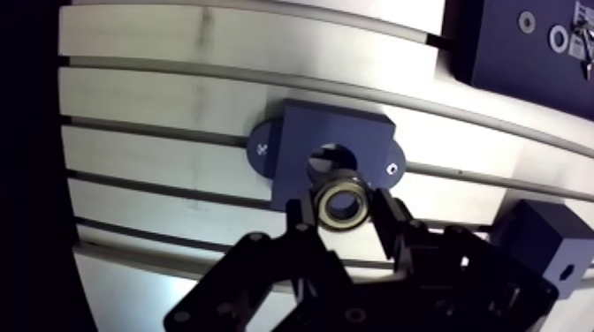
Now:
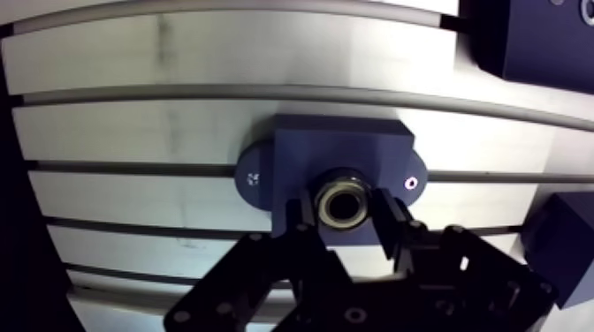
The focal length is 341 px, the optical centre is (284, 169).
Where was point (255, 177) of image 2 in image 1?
[264, 147]
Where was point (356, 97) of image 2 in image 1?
[352, 93]
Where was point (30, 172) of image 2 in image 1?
[63, 126]
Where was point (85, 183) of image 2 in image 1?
[113, 141]
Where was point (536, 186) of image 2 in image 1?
[505, 190]
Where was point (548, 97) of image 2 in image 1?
[518, 111]
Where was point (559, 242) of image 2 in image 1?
[525, 243]
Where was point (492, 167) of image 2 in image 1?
[465, 167]
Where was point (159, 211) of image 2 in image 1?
[175, 172]
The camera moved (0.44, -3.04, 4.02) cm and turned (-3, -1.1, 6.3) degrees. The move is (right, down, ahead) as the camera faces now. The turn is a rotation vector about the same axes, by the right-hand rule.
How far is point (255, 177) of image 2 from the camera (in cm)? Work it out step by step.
Match in image 1: (264, 147)
Lens distortion: small
Without the rotation = (264, 147) rotated by (3, 1.1, -6.3) degrees = (267, 131)
Shift in y = 131 - 177 = -46 px
Pixels from centre = 131 - 169 = -38 px
Depth = (focal length * move down - pixels from centre * move ahead) / shift = (341 * (-3.04) - (-38) * 4.02) / (-46) = (-1036.64 - (-152.76)) / (-46) = -883.88 / (-46) = 19.2 cm
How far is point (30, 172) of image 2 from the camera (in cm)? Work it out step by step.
Match in image 1: (63, 126)
Lens distortion: too large to triangulate
Depth ~ 20.2 cm
